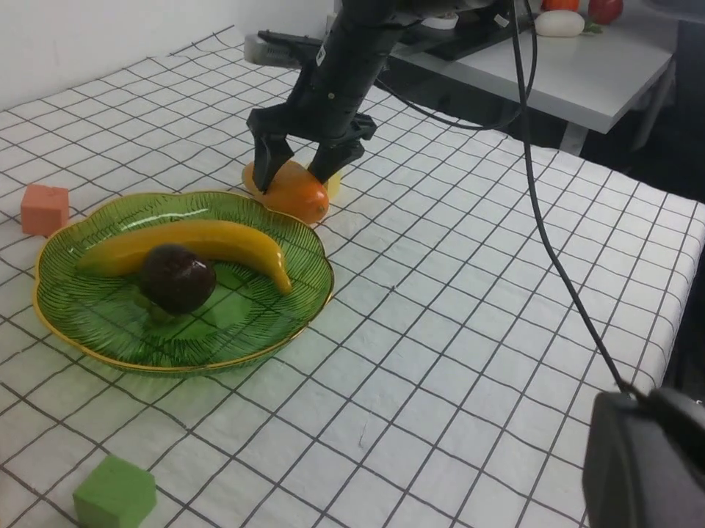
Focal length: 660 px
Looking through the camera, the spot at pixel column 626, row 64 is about 140 cm away.
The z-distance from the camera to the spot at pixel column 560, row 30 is 147 cm.
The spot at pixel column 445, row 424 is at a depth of 54 cm.
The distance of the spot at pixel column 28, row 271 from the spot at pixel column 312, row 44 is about 34 cm.
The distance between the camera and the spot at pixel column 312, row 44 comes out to 64 cm.
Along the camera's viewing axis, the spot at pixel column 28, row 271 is 63 cm out.
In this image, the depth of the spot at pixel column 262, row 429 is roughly 52 cm.
